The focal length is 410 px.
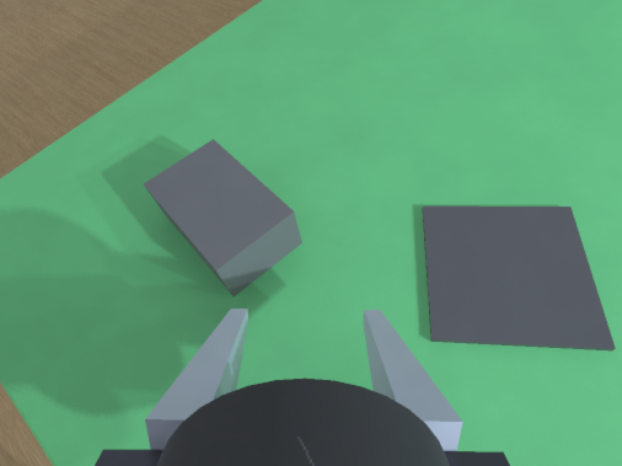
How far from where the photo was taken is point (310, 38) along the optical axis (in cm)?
33.2

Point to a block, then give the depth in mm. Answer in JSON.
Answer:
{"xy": [225, 215], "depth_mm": 203}

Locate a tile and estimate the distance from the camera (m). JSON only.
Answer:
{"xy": [511, 278], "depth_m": 0.195}

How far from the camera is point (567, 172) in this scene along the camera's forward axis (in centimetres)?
22.8

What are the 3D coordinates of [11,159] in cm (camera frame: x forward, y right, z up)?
(165.4, -121.6, 30.0)

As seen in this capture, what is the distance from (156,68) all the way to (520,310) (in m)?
2.051

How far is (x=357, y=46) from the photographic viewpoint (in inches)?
12.53

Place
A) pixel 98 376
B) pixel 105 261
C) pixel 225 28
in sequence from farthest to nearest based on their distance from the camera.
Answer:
pixel 225 28, pixel 105 261, pixel 98 376

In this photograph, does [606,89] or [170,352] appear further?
[606,89]

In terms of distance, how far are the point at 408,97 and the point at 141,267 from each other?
0.664 ft

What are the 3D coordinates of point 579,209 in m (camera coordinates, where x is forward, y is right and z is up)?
(0.214, 0.141, 0.012)

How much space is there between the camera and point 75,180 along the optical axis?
0.895 ft

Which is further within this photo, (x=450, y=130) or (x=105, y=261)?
(x=450, y=130)

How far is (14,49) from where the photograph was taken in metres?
2.147

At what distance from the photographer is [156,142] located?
0.284m

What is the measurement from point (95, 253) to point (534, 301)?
0.767 feet

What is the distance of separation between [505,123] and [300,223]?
0.144m

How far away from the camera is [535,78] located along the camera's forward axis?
0.274m

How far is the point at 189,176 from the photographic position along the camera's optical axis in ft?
0.725
